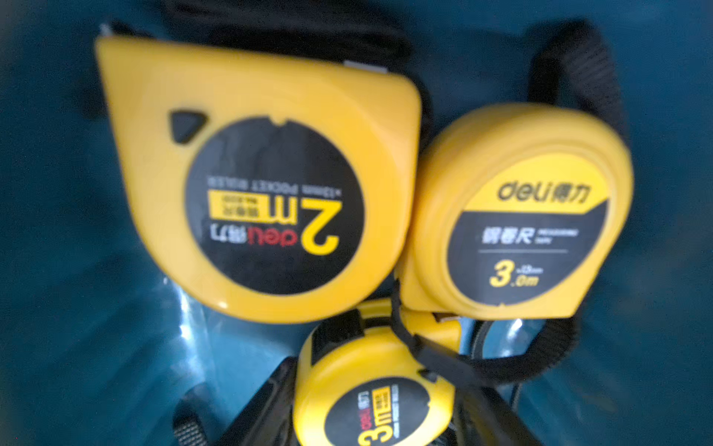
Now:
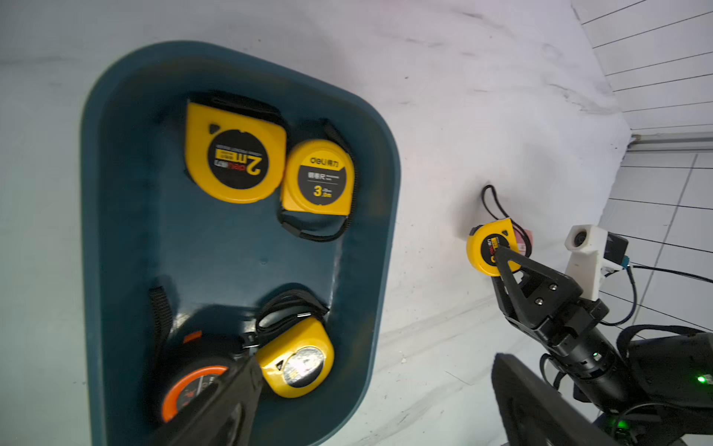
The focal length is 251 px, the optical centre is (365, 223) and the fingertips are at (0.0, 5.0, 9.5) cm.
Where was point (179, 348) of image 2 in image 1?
out of view
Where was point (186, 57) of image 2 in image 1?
out of view
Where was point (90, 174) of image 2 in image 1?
out of view
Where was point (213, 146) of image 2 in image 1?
[199, 184]
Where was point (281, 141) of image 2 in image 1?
[403, 132]
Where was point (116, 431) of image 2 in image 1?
out of view
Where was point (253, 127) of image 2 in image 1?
[312, 100]
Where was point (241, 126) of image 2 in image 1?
[275, 104]
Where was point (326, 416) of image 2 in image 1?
out of view
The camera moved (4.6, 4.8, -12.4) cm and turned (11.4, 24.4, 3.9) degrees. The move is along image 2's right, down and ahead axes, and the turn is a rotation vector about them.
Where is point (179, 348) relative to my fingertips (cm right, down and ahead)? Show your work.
Same point in image 1: out of view, so can't triangulate
Depth by eye: about 17.9 cm
Right of the camera: about -13.4 cm
Down from the camera: about 8.4 cm
From the fingertips = (right, down, depth) - fingertips = (-13.4, 8.4, 17.9) - (0.0, 5.0, 9.5) = (-13.4, 3.4, 8.4) cm
If I closed now, would that point be between the fingertips? no
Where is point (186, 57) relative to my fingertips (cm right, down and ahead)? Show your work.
Same point in image 1: out of view, so can't triangulate
Depth by eye: about 11.5 cm
Right of the camera: about -8.3 cm
Down from the camera: about -7.2 cm
From the fingertips = (right, down, depth) - fingertips = (-8.3, -7.2, 11.5) - (0.0, 5.0, 9.5) = (-8.3, -12.2, 2.0) cm
If I closed now, would that point be between the fingertips? no
